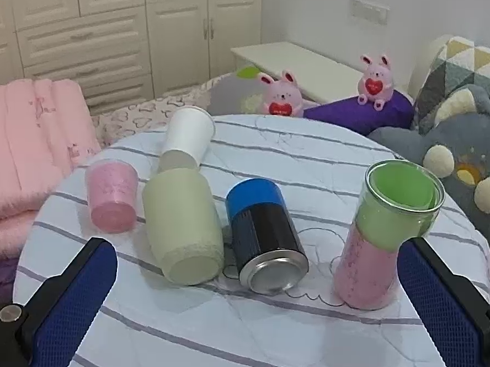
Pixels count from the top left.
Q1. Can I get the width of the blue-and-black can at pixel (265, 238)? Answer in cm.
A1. Close to 6.2cm.

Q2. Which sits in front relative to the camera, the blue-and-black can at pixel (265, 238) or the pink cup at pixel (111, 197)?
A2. The blue-and-black can is the nearer one.

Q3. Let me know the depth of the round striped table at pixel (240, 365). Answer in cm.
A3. Roughly 23.8cm.

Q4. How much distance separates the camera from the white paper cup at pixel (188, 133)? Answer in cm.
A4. Roughly 45.8cm from the viewpoint.

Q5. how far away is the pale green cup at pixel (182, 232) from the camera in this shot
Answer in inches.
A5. About 11.8in.

